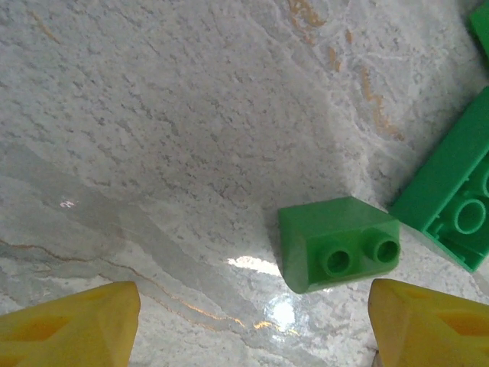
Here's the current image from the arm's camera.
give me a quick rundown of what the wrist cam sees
Green toy building bricks are lying on a grey, stone-patterned surface with brownish veins. One sloped brick with two studs is near the lower middle, and others are at the right edge and top right corner. Two yellow fingertips show at the bottom left and bottom right.
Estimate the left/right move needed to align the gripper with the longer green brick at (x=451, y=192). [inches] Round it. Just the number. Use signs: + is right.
3
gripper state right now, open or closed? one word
Open
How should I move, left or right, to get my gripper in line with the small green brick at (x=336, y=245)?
right
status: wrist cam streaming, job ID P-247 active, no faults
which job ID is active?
The active job ID is P-247.
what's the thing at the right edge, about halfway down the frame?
It's a green toy building brick with its hollow underside showing.
